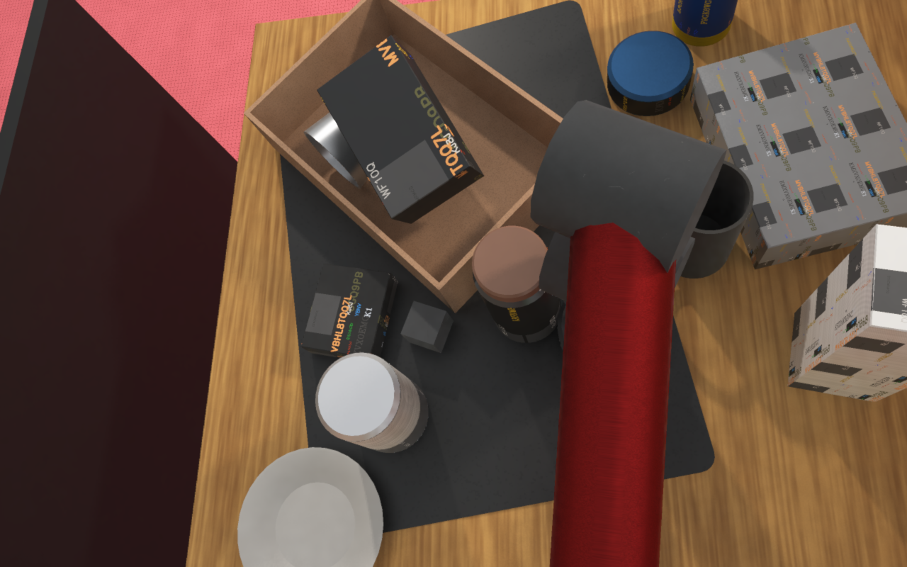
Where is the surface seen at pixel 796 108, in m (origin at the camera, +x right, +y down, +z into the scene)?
(0.315, -0.160, 0.642)

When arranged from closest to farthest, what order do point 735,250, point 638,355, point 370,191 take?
1. point 638,355
2. point 735,250
3. point 370,191

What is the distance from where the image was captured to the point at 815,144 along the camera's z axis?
62.8 cm

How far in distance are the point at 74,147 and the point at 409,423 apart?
55.9cm

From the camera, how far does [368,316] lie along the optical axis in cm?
68.8

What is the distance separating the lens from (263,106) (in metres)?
0.747

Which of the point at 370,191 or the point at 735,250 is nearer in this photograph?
the point at 735,250

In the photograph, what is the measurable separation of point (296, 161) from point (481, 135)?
0.651 ft

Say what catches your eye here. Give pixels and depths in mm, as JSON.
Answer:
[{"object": "can", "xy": [370, 404], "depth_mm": 574}, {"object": "box", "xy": [808, 142], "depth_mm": 629}]

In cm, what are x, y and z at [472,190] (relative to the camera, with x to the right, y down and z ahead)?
(2.1, -9.8, 73.8)

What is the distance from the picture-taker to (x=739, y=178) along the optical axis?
58.1 centimetres

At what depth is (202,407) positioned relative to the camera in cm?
109.3

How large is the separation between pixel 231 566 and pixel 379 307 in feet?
0.927

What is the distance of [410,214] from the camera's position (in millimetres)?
665

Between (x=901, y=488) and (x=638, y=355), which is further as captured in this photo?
(x=901, y=488)

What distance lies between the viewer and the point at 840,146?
0.623 metres

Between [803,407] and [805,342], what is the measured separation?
2.69 inches

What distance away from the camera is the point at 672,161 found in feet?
1.158
